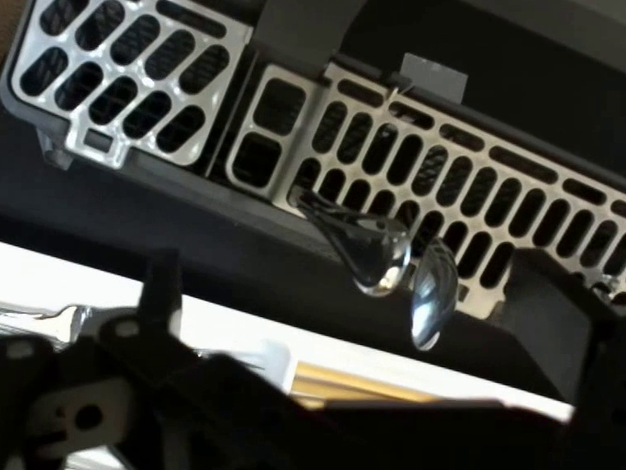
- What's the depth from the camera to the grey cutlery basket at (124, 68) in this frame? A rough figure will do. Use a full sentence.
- The estimated depth of the grey cutlery basket at (124, 68) from the camera is 247 millimetres.
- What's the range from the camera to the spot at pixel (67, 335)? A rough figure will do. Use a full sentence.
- Looking through the camera, the spot at pixel (67, 335) is about 363 millimetres away.
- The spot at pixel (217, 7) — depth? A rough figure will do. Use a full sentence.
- In camera coordinates, the spot at pixel (217, 7) has a depth of 246 millimetres.
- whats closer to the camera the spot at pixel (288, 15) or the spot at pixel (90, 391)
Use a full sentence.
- Depth-wise, of the spot at pixel (288, 15) and the spot at pixel (90, 391), the nearer is the spot at pixel (90, 391).
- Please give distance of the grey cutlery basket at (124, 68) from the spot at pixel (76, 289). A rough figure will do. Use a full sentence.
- From the grey cutlery basket at (124, 68) to the spot at pixel (76, 289) it is 161 millimetres.
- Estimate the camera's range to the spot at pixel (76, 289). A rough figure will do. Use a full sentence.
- From the viewpoint of this photo, the spot at pixel (76, 289) is 352 millimetres away.
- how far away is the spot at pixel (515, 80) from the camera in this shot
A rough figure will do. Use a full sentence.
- The depth at the spot at pixel (515, 80) is 448 millimetres.
